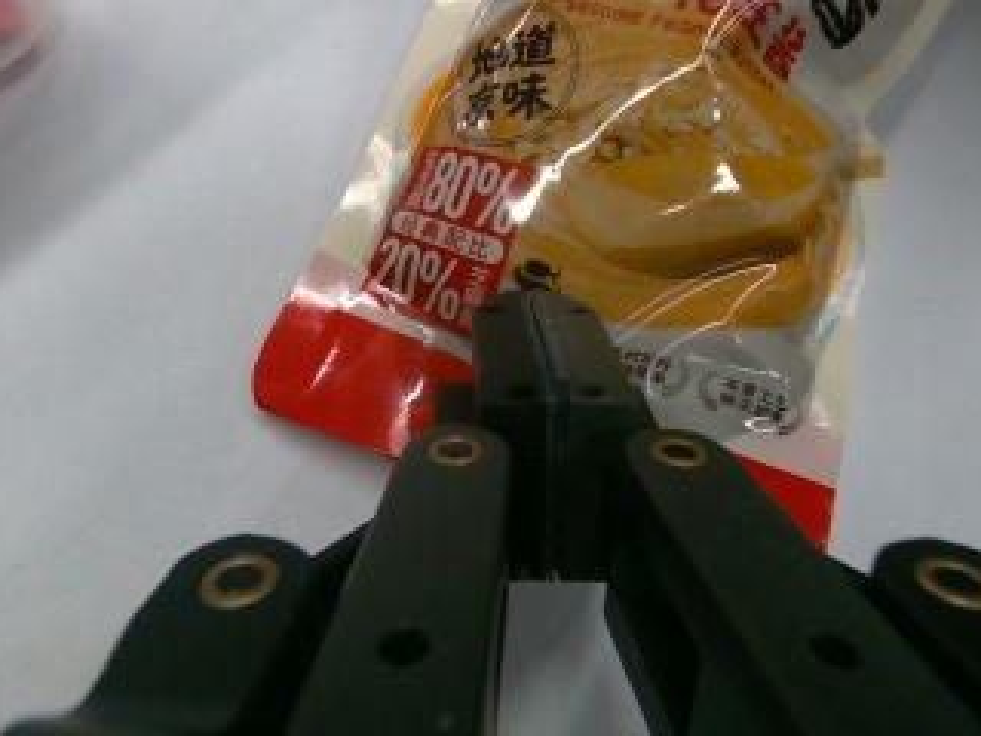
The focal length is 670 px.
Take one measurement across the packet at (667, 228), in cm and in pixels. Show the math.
True size ≈ 9.7 cm
Opposite edges: (362, 160), (859, 272)
Size in the image = √((859 - 362)² + (272 - 160)²) = 509 px
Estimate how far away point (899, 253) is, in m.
0.13
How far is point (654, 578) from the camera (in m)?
0.07
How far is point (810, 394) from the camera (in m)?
0.10
